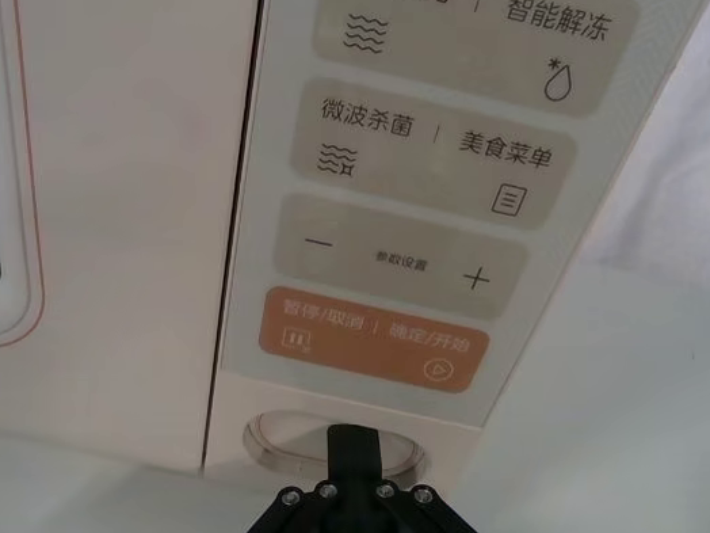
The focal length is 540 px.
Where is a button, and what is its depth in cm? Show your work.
Position in the image: (340, 244)
Edges: (279, 231), (515, 285)
Apparent size = √((515 - 279)² + (285 - 231)²) = 242 px
Real size ≈ 5.8 cm
Depth = focal length × real size / apparent size = 540 × 5.8 / 242 = 12.9 cm
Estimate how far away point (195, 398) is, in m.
0.159
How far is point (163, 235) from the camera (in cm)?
13.1
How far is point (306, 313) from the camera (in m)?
0.137
